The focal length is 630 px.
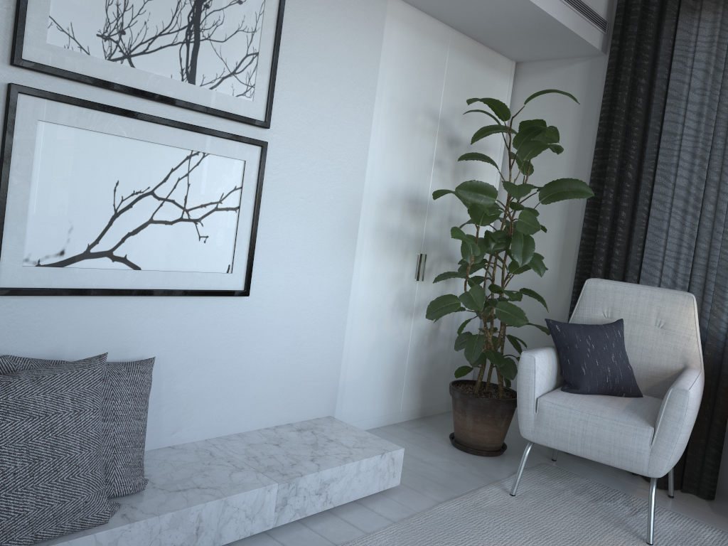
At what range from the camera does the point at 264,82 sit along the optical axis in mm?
2065

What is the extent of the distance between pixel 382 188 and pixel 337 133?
45cm

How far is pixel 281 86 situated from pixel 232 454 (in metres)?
1.22

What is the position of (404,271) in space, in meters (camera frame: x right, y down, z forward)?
(0.19, 0.11, 2.90)

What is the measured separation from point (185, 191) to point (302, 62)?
2.11 ft

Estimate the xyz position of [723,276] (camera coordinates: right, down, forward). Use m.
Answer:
(1.45, 0.12, 2.54)

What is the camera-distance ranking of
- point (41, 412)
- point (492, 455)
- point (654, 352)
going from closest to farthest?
point (41, 412) < point (654, 352) < point (492, 455)

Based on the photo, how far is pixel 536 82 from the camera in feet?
10.8

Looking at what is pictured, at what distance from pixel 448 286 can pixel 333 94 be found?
1.27 meters

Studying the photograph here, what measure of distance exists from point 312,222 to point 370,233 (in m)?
0.44

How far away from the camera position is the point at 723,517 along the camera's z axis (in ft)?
7.82

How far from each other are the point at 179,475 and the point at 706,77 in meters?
2.50

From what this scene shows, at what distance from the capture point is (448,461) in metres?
2.61

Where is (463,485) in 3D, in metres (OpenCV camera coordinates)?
(0.37, 0.89, 2.37)

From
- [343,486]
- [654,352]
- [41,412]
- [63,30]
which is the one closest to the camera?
[41,412]

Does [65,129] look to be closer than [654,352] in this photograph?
Yes

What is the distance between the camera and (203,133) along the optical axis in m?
1.92

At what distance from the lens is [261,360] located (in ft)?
7.29

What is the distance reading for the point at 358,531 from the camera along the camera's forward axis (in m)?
1.92

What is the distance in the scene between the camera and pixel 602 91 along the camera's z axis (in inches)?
120

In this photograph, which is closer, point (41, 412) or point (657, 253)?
point (41, 412)

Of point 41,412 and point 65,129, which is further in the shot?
point 65,129

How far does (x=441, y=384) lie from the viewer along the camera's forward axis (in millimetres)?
3240
